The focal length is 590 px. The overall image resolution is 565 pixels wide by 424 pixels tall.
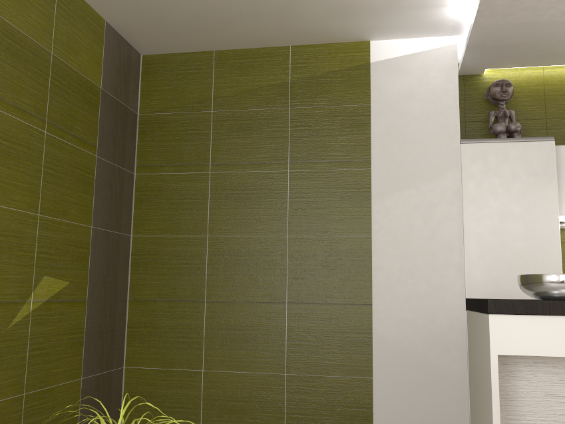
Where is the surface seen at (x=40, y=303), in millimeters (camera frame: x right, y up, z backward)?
(-1177, -444, -2874)

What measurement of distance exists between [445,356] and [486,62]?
1916 millimetres

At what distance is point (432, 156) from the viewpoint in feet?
11.8

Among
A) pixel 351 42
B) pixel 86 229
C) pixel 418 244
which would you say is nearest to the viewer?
pixel 86 229

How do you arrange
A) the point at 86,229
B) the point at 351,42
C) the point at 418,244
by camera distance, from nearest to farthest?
1. the point at 86,229
2. the point at 418,244
3. the point at 351,42

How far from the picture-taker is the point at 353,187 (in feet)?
12.0

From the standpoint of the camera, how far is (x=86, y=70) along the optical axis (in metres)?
3.31

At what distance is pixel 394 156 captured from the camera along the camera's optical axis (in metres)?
3.65

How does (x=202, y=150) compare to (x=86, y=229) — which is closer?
(x=86, y=229)

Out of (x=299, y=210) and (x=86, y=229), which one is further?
(x=299, y=210)

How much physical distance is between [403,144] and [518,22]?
36.6 inches

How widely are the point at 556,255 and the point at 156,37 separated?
277cm

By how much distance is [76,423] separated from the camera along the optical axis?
126 inches

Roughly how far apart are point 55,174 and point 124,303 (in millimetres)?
1103

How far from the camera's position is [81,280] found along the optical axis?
325 centimetres

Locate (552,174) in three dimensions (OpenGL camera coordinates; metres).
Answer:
(1.58, 0.22, -3.47)

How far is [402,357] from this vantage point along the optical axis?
3477 mm

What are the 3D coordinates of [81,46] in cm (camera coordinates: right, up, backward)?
(-112, 92, -326)

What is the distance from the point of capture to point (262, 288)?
3.68 meters

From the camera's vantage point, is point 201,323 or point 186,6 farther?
point 201,323

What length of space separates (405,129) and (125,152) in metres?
1.79

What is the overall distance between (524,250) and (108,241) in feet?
8.07

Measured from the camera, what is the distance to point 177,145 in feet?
12.8
